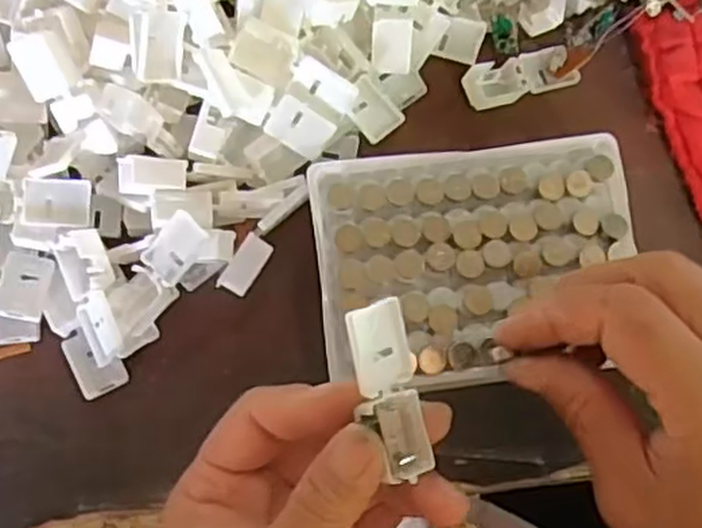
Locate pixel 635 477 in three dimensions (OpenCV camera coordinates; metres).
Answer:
(0.085, 0.063, 0.232)

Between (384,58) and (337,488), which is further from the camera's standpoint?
(384,58)

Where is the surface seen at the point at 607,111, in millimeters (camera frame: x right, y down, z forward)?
(120, -72, 368)

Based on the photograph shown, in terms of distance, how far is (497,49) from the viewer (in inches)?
14.28

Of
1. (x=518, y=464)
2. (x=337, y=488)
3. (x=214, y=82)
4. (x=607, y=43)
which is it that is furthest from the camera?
(x=607, y=43)

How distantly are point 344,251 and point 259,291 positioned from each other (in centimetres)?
4.9

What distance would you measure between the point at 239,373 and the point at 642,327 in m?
0.175

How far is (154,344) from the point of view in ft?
1.079

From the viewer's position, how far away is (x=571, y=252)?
0.313 m

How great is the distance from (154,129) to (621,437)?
210mm

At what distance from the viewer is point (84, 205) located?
0.320 meters

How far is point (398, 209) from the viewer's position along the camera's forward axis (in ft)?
1.052

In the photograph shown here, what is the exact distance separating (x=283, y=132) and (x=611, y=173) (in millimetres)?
137

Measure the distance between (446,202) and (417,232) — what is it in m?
0.018

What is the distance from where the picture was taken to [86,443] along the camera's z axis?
321 mm

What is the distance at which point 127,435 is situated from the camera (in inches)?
12.76

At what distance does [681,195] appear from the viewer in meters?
0.355

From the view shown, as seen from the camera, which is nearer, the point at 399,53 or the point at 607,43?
the point at 399,53

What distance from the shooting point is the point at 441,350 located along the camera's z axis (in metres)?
0.305

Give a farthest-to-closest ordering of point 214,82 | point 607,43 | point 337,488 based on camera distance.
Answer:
point 607,43, point 214,82, point 337,488

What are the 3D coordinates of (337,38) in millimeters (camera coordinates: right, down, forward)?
(-6, -99, 342)

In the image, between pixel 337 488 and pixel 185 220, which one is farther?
pixel 185 220

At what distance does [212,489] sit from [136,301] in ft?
0.325
